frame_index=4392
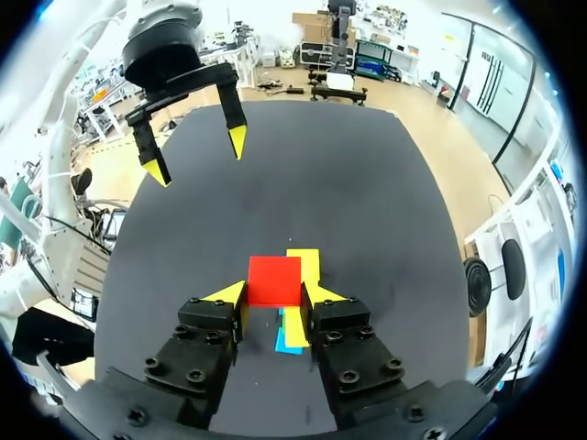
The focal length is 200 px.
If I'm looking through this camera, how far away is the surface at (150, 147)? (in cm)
17.0
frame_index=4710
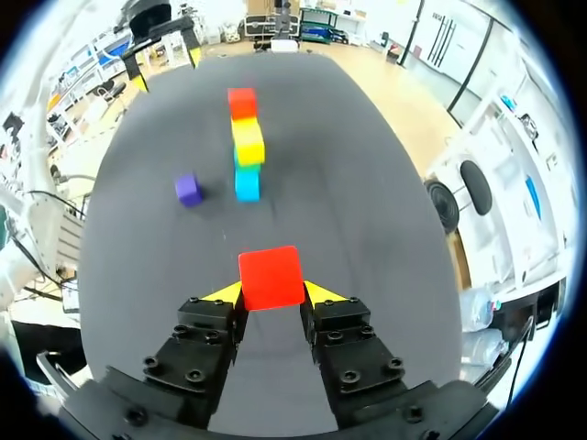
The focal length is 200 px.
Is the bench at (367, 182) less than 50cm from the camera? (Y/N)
Y
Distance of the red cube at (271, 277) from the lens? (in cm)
9.8
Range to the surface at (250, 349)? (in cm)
18.8
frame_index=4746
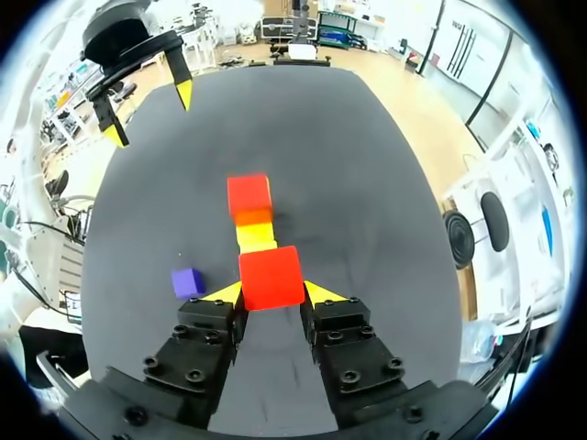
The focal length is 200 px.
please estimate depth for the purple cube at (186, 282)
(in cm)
19.1
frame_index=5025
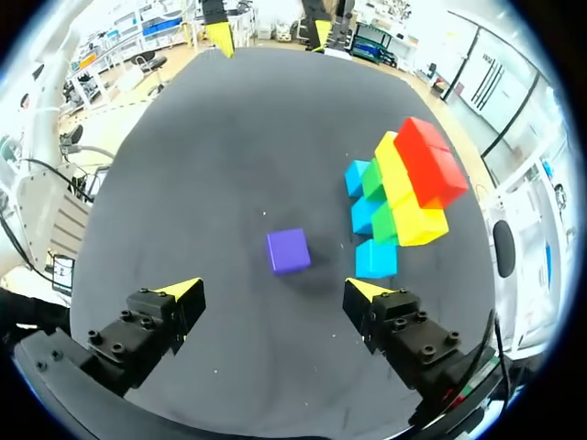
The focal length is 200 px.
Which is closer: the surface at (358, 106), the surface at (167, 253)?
surface at (167, 253)
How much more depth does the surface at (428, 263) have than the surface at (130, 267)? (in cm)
2.9
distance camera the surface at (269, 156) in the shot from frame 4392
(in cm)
37.9
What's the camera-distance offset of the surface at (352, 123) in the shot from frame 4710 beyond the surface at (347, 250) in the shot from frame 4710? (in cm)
10.9
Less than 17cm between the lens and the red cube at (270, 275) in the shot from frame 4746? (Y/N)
Y
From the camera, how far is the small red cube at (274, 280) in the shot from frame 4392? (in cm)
10.3
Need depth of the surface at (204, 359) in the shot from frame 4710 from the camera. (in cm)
5.0
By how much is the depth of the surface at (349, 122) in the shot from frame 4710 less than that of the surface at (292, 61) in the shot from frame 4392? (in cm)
233.0
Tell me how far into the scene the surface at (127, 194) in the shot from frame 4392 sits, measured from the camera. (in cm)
136.3
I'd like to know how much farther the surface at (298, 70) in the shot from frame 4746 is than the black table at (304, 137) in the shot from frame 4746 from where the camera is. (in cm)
12.6
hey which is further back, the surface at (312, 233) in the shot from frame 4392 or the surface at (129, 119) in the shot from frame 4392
surface at (312, 233) in the shot from frame 4392
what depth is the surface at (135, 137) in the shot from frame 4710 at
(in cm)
32.4
